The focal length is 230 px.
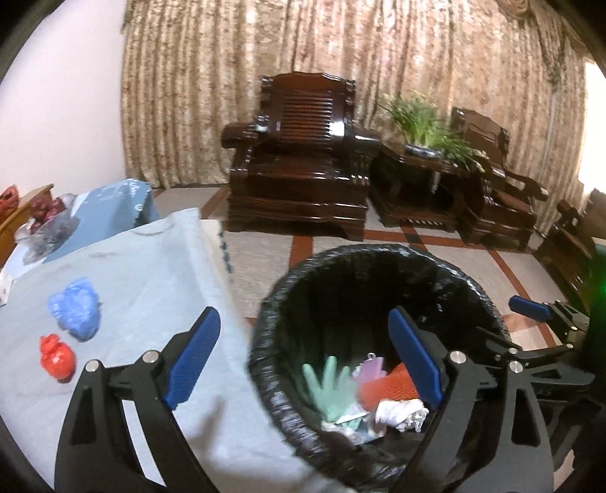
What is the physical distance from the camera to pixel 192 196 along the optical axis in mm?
1822

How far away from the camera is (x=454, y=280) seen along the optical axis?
311 millimetres

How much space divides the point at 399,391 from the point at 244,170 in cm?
119.0

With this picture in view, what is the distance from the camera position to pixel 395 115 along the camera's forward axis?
1.33 m

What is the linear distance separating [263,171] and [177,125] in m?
1.28

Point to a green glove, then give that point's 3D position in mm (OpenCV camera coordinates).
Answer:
[328,385], at (41, 241, 361)

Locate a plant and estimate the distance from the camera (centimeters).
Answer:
(424, 121), 123.0 centimeters

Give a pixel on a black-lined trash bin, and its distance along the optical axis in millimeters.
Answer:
[470,281], 300 millimeters

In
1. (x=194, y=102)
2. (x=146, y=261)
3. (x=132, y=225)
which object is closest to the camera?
(x=146, y=261)

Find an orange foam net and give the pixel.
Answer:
[383, 387]

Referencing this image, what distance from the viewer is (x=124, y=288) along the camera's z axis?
281mm

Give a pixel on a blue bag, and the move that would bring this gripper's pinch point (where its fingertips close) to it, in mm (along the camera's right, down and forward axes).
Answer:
[117, 199], offset (-631, -200, 454)

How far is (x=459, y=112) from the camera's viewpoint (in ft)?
4.65

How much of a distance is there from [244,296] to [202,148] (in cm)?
158.1

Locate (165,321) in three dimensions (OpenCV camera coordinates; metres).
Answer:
(-0.178, 0.093, 0.249)

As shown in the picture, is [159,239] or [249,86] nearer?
[159,239]

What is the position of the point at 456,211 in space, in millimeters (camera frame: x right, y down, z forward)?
(1135, -276, 1461)

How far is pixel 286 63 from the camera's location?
139.5cm

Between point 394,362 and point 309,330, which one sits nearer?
point 309,330

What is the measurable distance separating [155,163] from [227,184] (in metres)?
0.83

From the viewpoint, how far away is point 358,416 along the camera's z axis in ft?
1.10

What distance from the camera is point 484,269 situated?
1.18 meters
